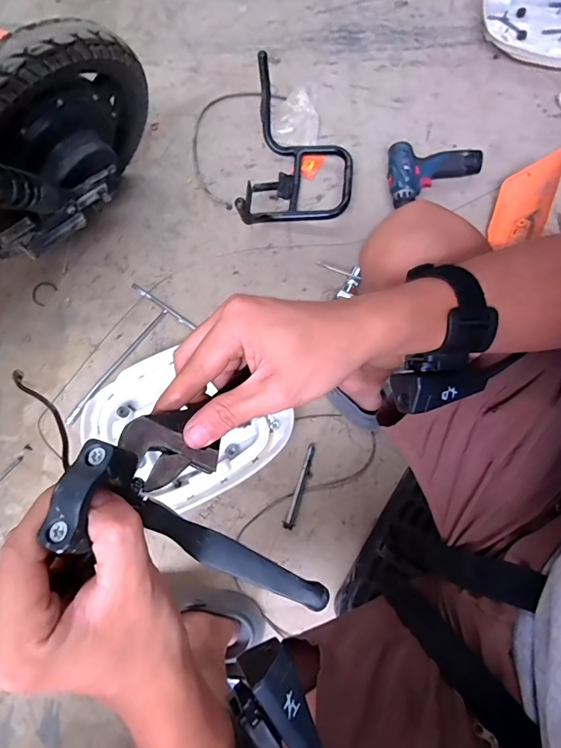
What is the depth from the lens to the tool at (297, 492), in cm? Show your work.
Edge pixels: (314, 445), (286, 529)
Physical span across the line of sight ≈ 15.7 cm
Span in pixels = √((314 - 286)² + (529 - 445)²) = 89 px
Focal length ≈ 410 px
Depth = focal length × physical span / span in pixels = 410 × 15.7 / 89 = 72.3 cm
